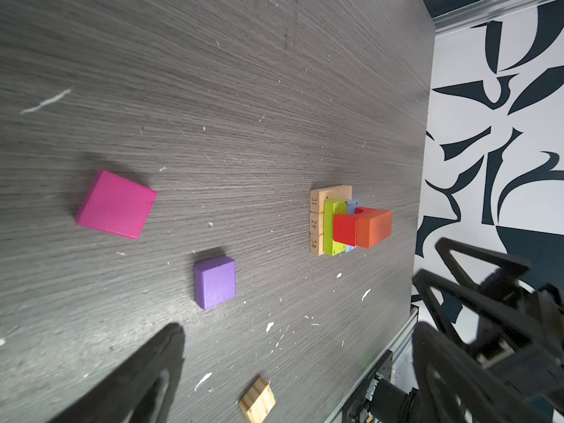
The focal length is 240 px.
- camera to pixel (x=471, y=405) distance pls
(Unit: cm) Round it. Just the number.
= 6
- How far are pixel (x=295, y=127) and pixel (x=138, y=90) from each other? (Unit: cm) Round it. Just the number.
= 15
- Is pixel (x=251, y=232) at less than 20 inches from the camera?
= Yes.
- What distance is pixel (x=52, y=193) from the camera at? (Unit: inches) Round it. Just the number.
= 5
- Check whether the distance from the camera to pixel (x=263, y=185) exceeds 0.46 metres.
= No.
